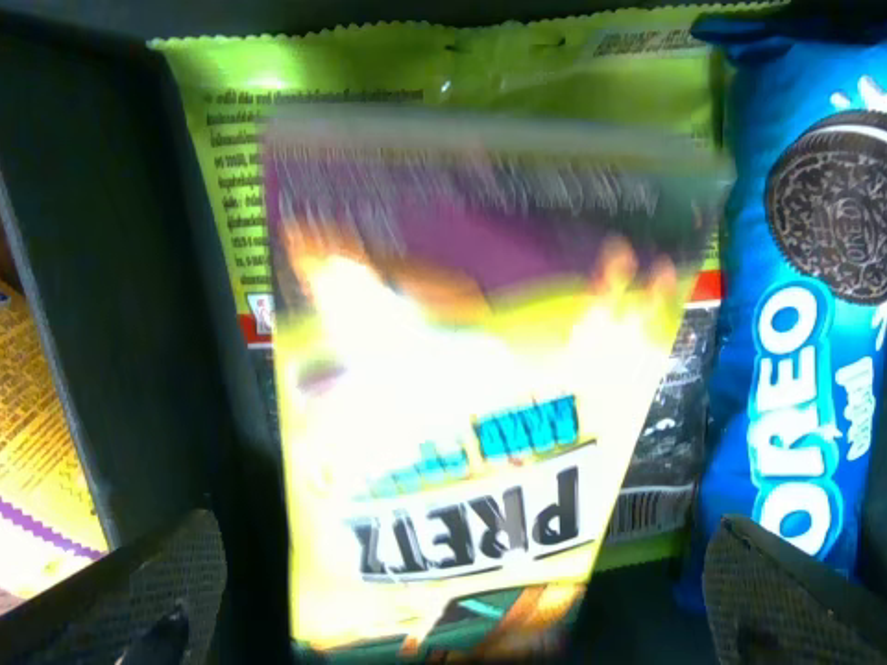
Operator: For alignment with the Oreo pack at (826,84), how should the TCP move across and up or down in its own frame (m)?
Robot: 0.080 meters right, 0.064 meters up
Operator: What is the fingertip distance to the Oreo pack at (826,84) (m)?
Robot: 0.124 meters
